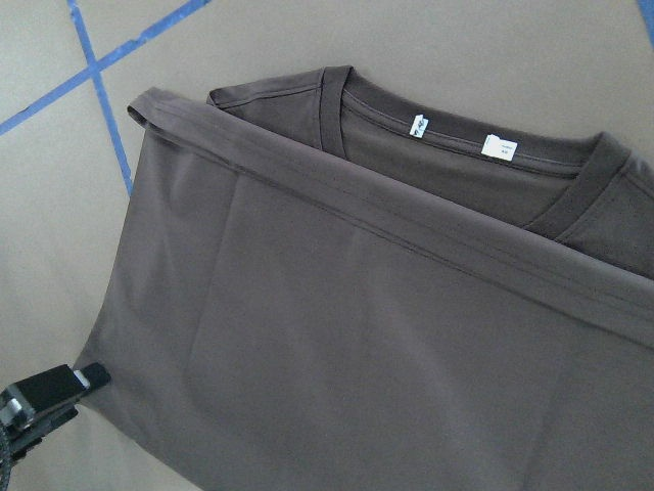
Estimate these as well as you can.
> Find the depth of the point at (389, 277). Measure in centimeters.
33.2 centimeters
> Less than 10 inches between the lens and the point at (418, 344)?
No
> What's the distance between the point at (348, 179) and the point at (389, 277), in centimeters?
7.5 centimeters
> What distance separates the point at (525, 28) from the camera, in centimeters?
29.3 centimeters
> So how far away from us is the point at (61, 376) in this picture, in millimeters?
382 millimeters
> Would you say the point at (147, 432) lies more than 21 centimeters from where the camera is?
Yes
